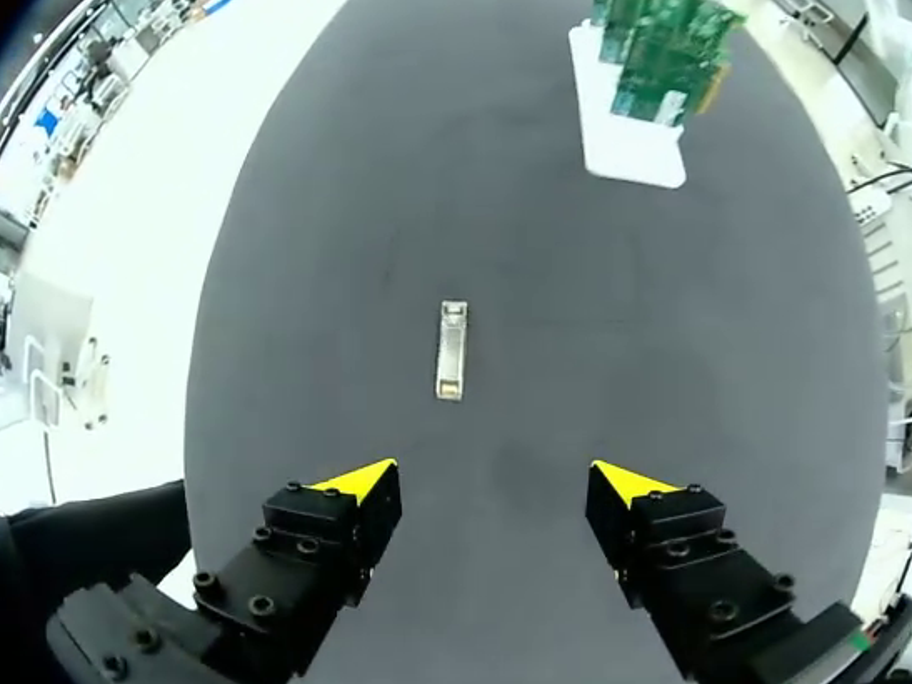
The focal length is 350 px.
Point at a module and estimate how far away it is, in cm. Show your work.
Location: (449, 351)
Edge pixels: (448, 399), (455, 301)
Size in the image = √((455 - 448)² + (399 - 301)²) = 98 px
Real size ≈ 5.8 cm
Depth = focal length · real size / size in the image = 350 · 5.8 / 98 = 20.7 cm
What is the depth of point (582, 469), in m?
0.19
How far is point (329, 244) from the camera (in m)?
0.23
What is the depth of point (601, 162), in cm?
23.5
